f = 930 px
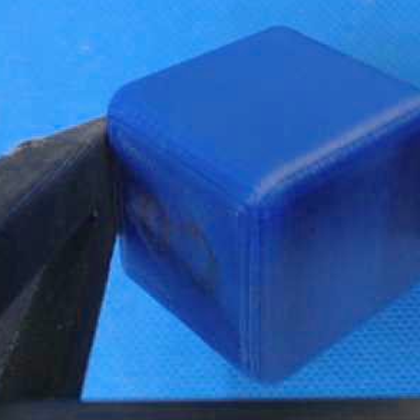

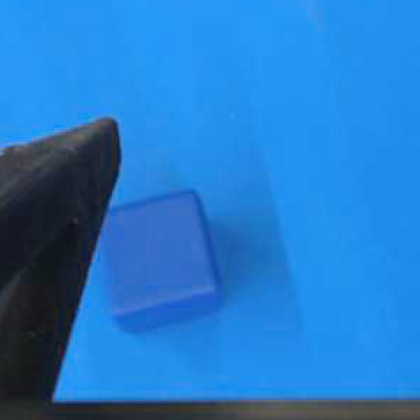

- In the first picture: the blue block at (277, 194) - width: 5.6 cm
